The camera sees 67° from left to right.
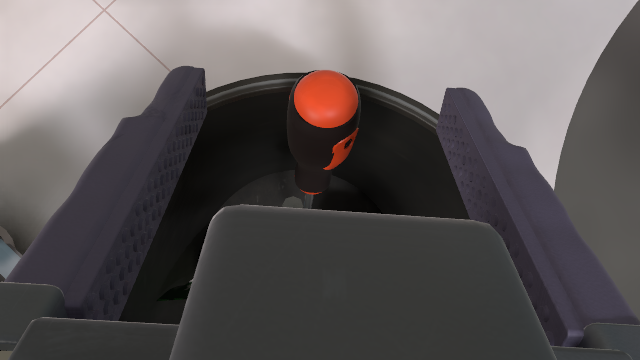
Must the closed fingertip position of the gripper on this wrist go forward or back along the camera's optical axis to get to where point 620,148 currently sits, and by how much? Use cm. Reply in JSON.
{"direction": "forward", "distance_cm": 2.2}

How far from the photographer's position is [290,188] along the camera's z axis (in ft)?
1.848

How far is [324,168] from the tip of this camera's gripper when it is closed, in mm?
102

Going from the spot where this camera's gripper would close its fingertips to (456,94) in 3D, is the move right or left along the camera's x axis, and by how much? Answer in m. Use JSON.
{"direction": "right", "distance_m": 0.043}

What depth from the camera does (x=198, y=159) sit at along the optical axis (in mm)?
333

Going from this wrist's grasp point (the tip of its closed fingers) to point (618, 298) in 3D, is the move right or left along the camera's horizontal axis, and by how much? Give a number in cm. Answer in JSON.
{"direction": "right", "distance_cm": 5.3}

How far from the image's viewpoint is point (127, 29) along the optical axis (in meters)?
0.603

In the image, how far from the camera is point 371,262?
45mm

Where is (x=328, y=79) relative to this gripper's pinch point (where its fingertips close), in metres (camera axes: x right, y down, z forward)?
(0.002, -0.018, 0.052)

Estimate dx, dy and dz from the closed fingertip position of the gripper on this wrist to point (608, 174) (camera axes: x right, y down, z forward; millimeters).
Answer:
(116, 25, 30)

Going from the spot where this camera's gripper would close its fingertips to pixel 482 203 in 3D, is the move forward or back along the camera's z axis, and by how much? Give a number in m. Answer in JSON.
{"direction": "back", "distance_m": 0.043}

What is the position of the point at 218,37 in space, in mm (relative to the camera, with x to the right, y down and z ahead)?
(-128, -179, 607)

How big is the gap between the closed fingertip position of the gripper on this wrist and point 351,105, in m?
0.054

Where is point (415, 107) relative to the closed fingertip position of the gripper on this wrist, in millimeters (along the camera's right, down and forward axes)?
(48, -10, 85)

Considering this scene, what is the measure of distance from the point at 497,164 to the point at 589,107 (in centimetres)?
10.9

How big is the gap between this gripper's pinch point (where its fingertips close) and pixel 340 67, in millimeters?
459

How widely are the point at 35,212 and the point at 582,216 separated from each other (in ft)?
1.894

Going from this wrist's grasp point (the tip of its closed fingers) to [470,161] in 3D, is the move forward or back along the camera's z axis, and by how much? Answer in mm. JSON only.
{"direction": "back", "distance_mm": 32}

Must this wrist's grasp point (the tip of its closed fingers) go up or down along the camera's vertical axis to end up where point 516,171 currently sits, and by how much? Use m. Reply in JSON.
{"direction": "down", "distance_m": 0.025}

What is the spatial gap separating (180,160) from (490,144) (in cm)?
8.5
